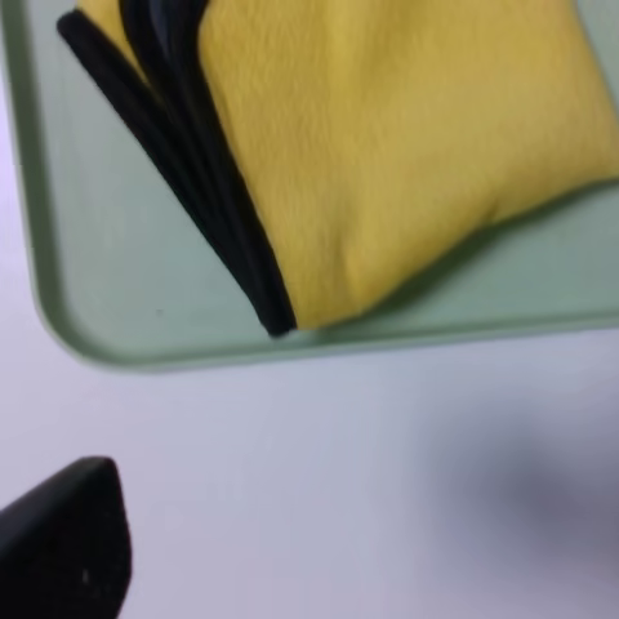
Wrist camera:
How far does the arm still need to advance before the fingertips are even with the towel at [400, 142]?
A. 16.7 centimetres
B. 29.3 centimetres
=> A.
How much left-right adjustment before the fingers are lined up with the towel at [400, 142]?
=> 0.9 centimetres left.
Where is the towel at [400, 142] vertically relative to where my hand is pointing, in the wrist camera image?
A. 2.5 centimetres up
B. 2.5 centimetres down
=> A.
